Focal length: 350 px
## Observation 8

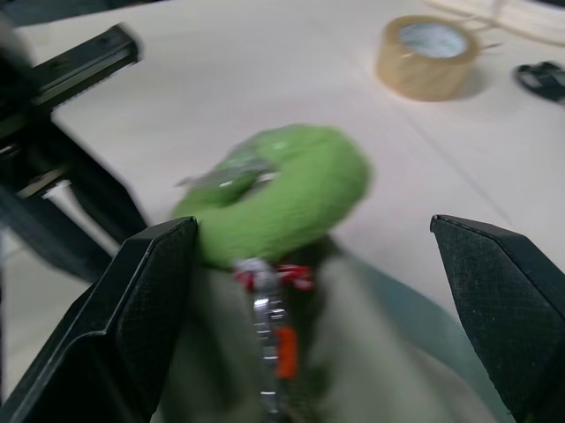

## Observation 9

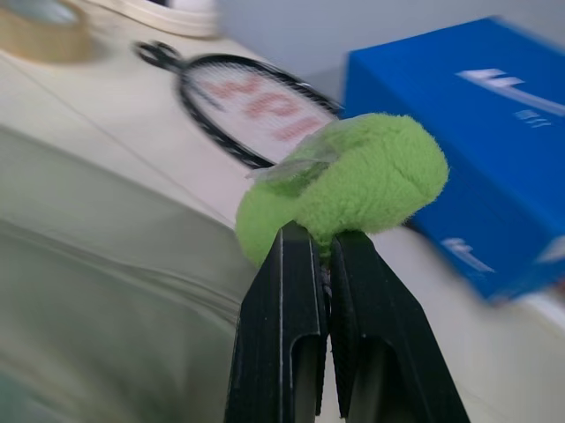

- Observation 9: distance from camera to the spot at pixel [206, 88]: 48.1 cm.
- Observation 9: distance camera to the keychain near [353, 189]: 8.4 cm.
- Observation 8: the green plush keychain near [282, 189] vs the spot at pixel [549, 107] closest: The green plush keychain near [282, 189].
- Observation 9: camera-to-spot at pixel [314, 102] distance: 56.5 cm.
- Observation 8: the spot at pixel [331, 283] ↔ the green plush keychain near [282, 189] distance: 3.1 cm.
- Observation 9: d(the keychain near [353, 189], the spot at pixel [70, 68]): 45.6 cm.
